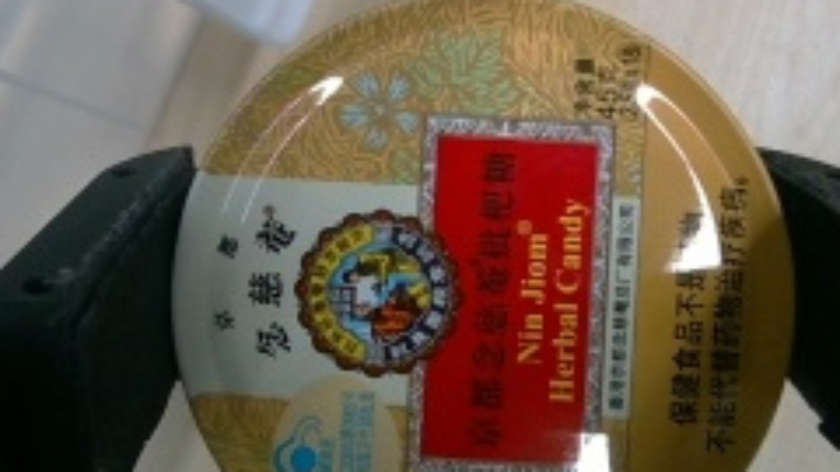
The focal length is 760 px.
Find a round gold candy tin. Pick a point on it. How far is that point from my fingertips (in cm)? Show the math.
Where the fingertips would meet: pixel (467, 197), depth ≈ 11.4 cm
Round gold candy tin: pixel (488, 284), depth ≈ 8.0 cm
Forward = object depth - fingertip depth = 8.0 - 11.4 = -3.4 cm
Right of the fingertips ≈ -0.1 cm
Down from the fingertips ≈ 0.7 cm
Distance = √(forward² + right² + down²) = √((-3.4)² + (-0.1)² + 0.7²) = 3.5 cm
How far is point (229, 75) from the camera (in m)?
0.213
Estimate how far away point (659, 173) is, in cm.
7.9
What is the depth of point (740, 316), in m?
0.079
